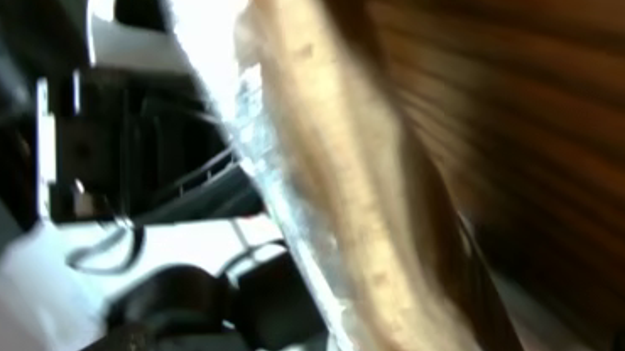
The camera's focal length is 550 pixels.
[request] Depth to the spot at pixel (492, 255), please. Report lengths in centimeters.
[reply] 13.2 cm.
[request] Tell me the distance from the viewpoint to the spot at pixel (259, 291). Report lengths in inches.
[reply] 14.3 in.
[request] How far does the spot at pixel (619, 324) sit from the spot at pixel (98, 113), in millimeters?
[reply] 209 mm.
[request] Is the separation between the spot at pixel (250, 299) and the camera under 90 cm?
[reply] Yes.
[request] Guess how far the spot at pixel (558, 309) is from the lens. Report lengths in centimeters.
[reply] 11.0 cm.
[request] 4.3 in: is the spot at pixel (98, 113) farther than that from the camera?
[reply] Yes.
